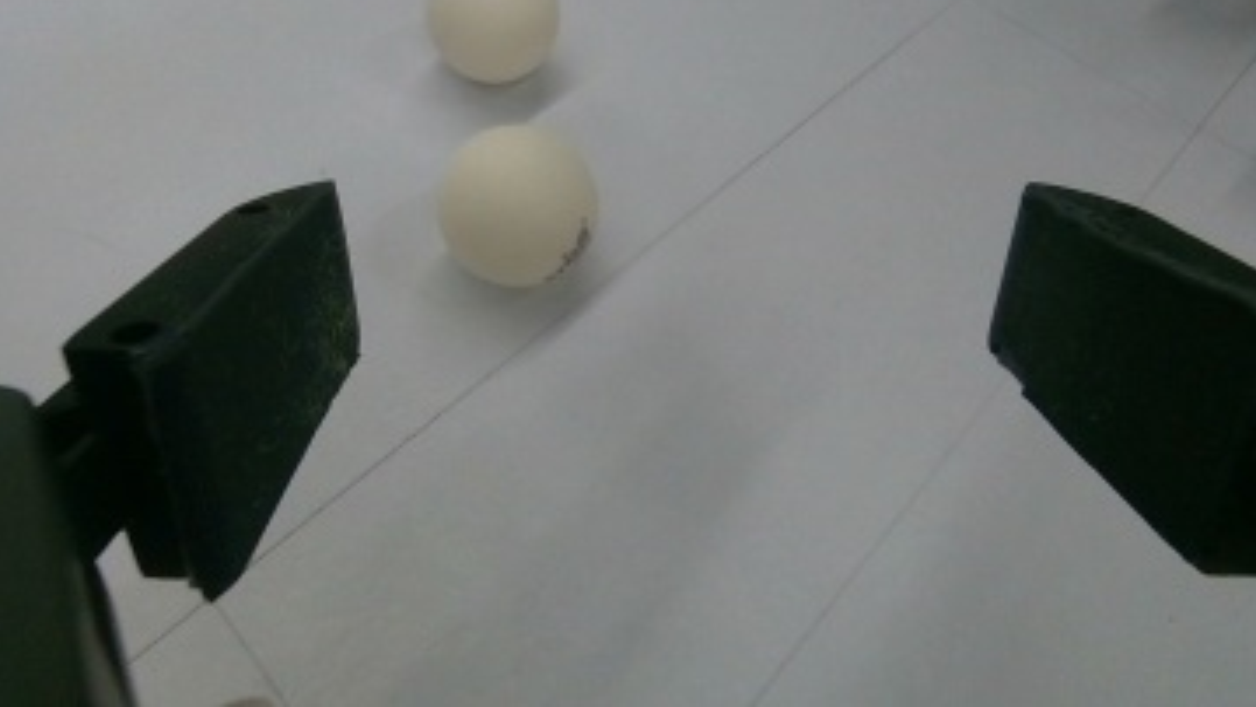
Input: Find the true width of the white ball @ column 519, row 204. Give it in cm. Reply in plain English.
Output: In reality, the white ball @ column 519, row 204 is 3.8 cm wide.
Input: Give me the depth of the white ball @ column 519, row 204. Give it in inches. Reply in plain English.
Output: Seen from the camera, the white ball @ column 519, row 204 lies at a depth of 6.9 in.
